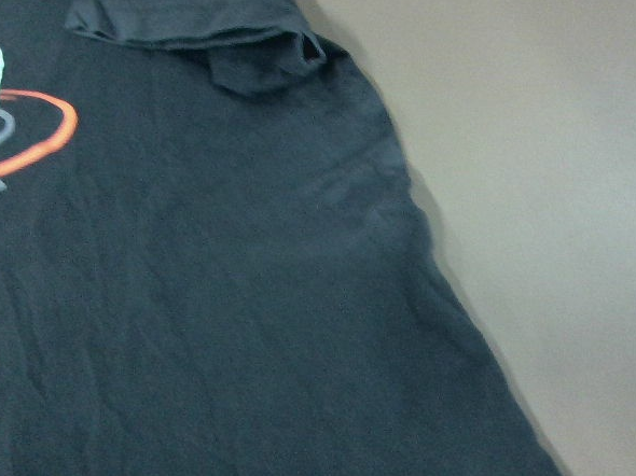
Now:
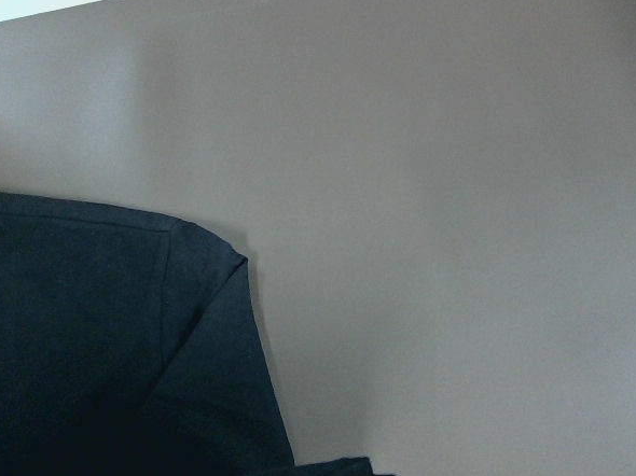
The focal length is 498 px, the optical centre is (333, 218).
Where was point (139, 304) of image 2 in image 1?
out of view
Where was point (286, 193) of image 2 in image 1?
out of view
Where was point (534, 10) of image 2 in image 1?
out of view
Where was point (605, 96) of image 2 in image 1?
out of view
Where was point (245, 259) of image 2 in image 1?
out of view
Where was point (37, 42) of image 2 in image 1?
out of view
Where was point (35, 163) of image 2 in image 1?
out of view
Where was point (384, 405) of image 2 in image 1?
out of view
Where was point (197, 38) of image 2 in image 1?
out of view
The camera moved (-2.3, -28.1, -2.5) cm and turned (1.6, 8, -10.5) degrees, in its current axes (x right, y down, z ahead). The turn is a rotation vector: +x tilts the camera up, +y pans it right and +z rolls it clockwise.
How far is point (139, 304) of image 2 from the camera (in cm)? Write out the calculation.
In image 1: out of view, so can't triangulate
Depth by eye ≈ 34.1 cm
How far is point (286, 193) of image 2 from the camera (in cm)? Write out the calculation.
In image 1: out of view, so can't triangulate
Depth by eye ≈ 36.9 cm
